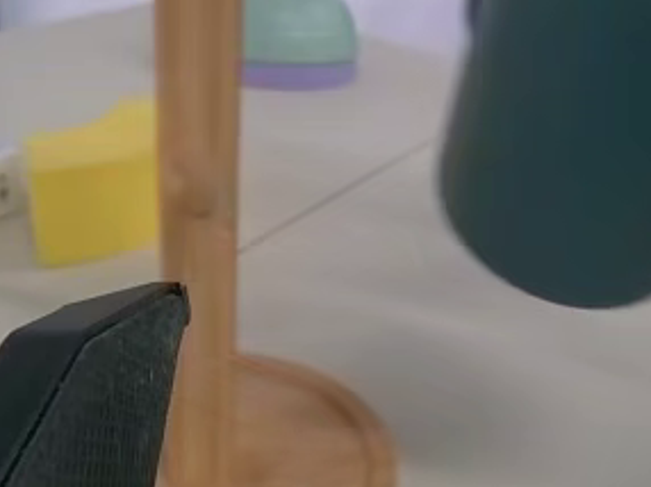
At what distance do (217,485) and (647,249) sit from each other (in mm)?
149

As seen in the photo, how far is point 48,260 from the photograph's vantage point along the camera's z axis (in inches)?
16.65

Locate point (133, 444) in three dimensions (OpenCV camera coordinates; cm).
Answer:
(-1.8, 1.9, 8.6)

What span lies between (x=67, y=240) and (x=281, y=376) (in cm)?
14.1

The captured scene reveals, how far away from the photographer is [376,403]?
339 millimetres

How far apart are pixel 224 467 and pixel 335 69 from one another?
0.486 meters

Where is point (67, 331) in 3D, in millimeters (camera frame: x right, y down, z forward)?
(-22, 7, 78)

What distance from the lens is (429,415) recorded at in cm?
33.3

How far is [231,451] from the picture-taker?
0.280m

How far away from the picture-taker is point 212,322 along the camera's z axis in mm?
252

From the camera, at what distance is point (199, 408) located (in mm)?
266

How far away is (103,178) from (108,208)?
15 millimetres

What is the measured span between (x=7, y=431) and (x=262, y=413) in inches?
10.04

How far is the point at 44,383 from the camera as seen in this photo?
0.071m

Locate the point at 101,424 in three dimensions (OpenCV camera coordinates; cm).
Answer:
(-1.9, 1.6, 7.8)

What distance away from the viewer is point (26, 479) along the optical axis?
0.213 feet

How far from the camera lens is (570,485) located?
30.1 cm
